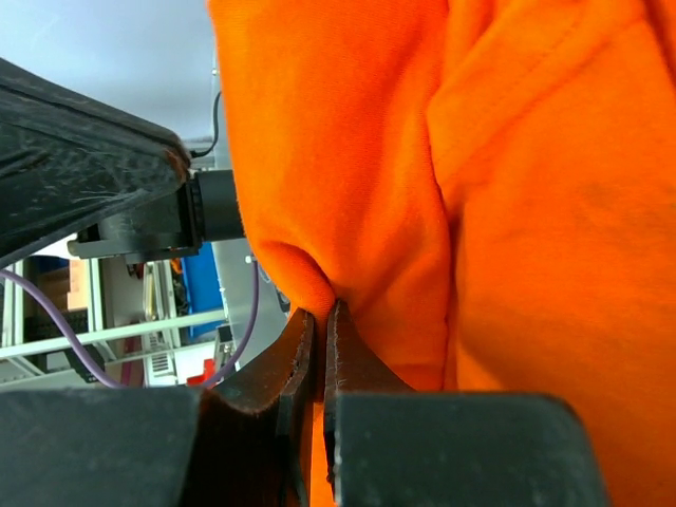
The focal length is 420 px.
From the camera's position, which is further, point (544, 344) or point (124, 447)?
point (544, 344)

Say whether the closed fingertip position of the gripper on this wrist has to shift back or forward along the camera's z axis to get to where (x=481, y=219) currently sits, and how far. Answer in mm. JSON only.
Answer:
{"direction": "back", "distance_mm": 27}

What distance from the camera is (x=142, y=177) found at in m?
0.12

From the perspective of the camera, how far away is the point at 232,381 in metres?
0.08

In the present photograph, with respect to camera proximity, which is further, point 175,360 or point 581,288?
point 175,360

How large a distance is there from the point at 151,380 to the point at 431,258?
228.8 centimetres

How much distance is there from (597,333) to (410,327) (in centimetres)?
6.4

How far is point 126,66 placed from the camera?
56.0 centimetres

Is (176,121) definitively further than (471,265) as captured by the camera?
Yes

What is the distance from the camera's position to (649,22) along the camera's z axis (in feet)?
0.23

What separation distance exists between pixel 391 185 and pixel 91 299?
2.15 meters

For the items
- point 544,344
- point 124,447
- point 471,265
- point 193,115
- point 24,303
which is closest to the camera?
point 124,447

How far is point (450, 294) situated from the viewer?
0.475 feet

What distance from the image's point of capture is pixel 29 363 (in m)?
1.83

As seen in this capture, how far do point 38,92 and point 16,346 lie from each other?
2119mm

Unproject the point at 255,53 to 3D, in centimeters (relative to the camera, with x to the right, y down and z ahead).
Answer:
(-2.4, -5.8, 11.9)

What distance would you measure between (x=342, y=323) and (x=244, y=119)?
0.224 ft

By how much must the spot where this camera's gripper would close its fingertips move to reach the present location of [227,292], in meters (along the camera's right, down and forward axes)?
(-0.204, 0.047, 0.628)

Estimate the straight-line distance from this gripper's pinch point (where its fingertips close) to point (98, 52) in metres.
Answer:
0.56

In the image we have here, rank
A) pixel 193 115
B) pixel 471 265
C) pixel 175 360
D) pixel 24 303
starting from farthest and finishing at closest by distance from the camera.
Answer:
1. pixel 175 360
2. pixel 24 303
3. pixel 193 115
4. pixel 471 265

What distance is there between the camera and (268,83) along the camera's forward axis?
121 mm

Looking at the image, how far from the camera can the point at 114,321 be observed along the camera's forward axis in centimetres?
203.0

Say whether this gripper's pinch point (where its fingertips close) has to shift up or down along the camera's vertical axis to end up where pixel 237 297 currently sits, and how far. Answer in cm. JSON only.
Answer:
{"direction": "down", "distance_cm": 4.7}

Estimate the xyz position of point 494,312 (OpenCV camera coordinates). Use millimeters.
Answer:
(45, 16, 121)

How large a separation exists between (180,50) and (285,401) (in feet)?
2.02

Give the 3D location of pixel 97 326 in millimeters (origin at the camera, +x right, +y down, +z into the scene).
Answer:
(-1113, 323, 1901)

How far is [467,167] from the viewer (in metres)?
0.12
